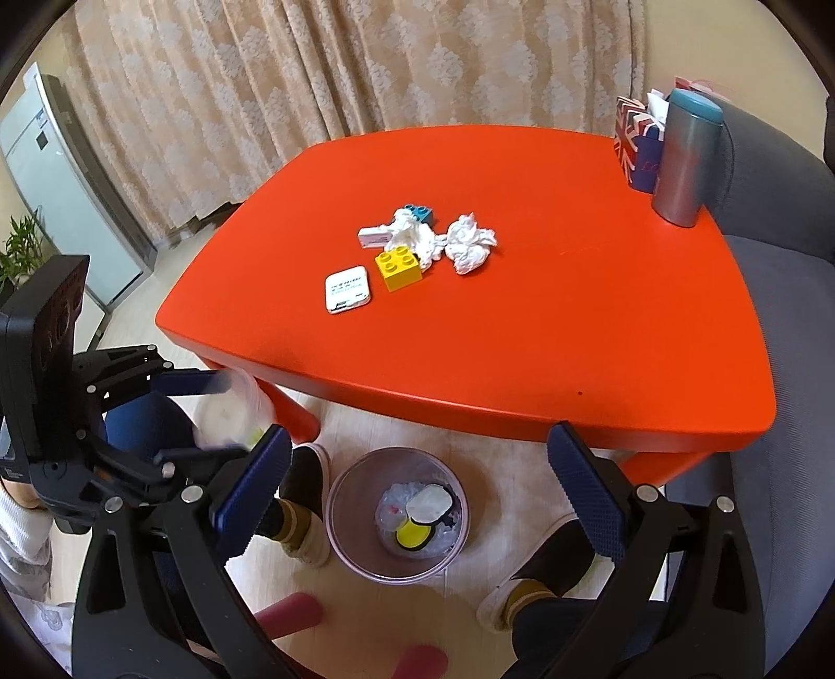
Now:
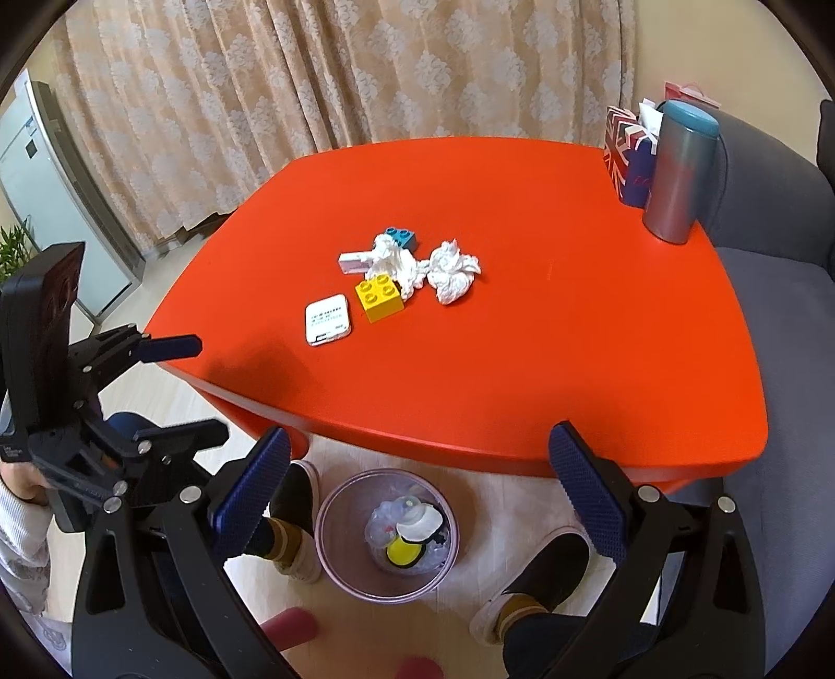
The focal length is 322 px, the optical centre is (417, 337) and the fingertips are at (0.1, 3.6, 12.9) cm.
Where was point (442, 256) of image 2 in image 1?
[459, 229]
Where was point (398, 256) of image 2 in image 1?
[417, 229]
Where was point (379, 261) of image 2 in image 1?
[398, 234]
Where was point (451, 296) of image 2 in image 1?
[468, 266]
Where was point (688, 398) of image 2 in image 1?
[695, 374]
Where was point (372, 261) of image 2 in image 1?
[391, 234]
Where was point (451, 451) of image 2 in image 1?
[468, 410]
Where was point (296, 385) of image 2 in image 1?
[314, 351]
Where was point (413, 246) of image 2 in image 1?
[430, 221]
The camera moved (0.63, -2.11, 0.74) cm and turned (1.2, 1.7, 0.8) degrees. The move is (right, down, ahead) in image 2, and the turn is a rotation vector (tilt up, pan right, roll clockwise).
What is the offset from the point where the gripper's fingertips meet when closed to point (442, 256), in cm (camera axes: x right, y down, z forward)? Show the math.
In image 1: (459, 229)
Lens distortion: too large to triangulate
Depth ≈ 25.5 cm
Right of the camera ≈ 2.0 cm
Down from the camera ≈ -6.6 cm
Offset = (right, down, depth) - fingertips = (2.0, -6.6, 25.5) - (0.1, 3.6, 12.9) = (1.9, -10.2, 12.6) cm
Between the fingers? no
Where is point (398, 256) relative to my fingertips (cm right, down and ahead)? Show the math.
In image 1: (417, 229)
Lens distortion: too large to triangulate
Depth ≈ 27.7 cm
Right of the camera = (x - centre x) * depth / focal length = (398 - 417) * 27.7 / 322 = -1.6 cm
Down from the camera = (y - centre y) * depth / focal length = (256 - 337) * 27.7 / 322 = -7.0 cm
Offset = (right, down, depth) - fingertips = (-1.6, -7.0, 27.7) - (0.1, 3.6, 12.9) = (-1.7, -10.6, 14.8) cm
Between the fingers? no
